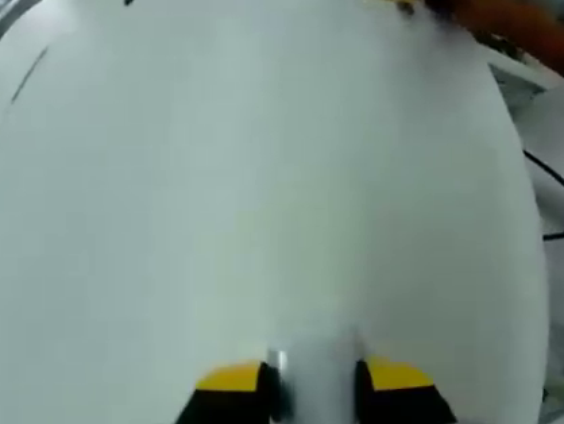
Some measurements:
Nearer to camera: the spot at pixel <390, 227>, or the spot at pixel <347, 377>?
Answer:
The spot at pixel <347, 377>
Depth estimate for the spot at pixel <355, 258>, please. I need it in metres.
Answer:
Around 0.14m
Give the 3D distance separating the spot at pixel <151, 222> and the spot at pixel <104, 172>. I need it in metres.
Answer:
Around 0.06m
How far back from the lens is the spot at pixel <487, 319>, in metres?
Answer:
Around 0.12m
